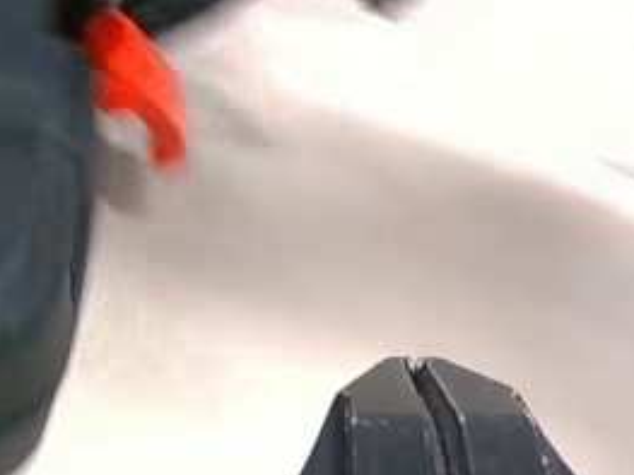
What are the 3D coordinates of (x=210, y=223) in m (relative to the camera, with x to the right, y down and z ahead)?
(-0.033, -0.004, 0.298)

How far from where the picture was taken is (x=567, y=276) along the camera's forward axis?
0.336 metres

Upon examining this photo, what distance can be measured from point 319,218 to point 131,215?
0.062 meters

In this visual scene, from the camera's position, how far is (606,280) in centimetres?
34.1

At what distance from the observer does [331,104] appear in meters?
0.365

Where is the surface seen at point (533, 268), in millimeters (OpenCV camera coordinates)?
(76, 11, 333)

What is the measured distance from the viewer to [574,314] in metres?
0.323

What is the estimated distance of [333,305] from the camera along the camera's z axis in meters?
0.290

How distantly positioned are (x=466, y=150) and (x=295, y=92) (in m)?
0.069

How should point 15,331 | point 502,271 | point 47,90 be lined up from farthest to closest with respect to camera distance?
point 502,271 → point 47,90 → point 15,331

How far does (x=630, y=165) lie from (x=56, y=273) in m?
0.267

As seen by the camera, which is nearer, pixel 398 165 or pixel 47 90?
pixel 47 90

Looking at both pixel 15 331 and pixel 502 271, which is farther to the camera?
pixel 502 271

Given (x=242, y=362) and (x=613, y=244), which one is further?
(x=613, y=244)

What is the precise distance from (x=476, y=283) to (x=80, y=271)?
137 mm

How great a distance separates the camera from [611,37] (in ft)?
1.563

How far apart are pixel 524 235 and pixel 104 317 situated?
0.159m

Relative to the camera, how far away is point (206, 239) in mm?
292

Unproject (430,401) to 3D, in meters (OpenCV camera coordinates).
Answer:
(0.009, 0.014, 0.079)

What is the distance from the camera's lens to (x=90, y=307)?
10.33 inches

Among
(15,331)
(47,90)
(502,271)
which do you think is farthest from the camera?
(502,271)

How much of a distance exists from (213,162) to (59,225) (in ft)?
0.347

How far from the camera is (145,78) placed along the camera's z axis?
28.2 centimetres
